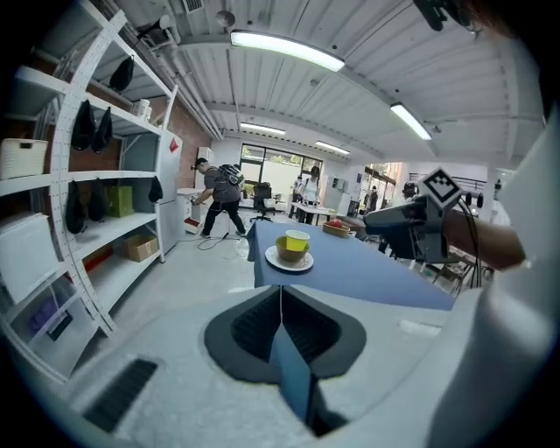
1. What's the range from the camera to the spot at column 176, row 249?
About 1.61 metres.
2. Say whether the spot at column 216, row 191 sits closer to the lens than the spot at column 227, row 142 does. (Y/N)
Y
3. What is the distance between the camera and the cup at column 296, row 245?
Its depth is about 0.40 metres.
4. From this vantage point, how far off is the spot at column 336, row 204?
Approximately 5.45 metres.
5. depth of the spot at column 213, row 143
It's roughly 4.10 metres from the lens.
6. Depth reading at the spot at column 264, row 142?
Around 4.60 metres.
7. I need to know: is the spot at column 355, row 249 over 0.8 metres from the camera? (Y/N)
N
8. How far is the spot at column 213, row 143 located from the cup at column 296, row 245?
I get 5.33 metres.
